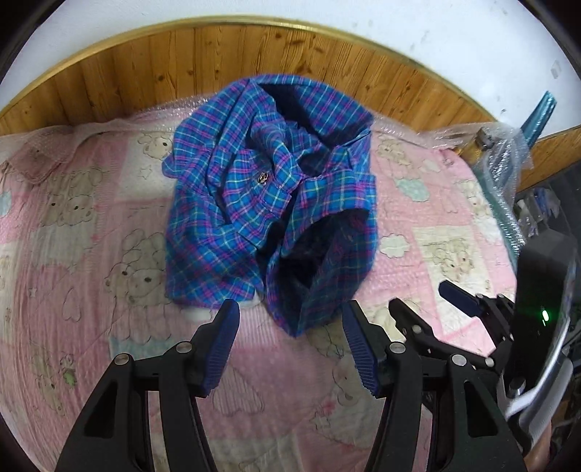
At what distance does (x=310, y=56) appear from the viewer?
0.32 metres

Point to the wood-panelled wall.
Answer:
(145, 69)

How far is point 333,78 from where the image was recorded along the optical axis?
1.223 feet

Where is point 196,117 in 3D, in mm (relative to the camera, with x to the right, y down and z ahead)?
(-153, -207, 299)

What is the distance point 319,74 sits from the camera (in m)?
0.36

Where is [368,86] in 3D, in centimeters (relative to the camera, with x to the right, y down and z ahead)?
(17.5, -35.4, 38.6)

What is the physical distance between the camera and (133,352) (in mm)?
209

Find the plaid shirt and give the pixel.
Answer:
(269,203)

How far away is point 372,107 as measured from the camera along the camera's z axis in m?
0.44

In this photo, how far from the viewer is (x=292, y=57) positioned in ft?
1.06

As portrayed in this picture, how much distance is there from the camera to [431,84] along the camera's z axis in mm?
353

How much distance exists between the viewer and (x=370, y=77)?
1.194 ft

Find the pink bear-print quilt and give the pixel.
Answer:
(91,254)
